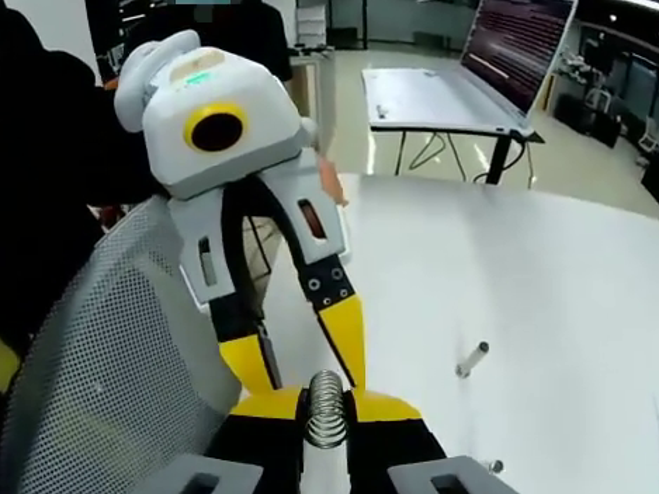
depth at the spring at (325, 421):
4 inches
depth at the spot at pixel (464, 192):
19 inches
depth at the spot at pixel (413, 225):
17 inches
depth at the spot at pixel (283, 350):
12 inches
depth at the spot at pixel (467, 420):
9 inches
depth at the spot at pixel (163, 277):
9 inches
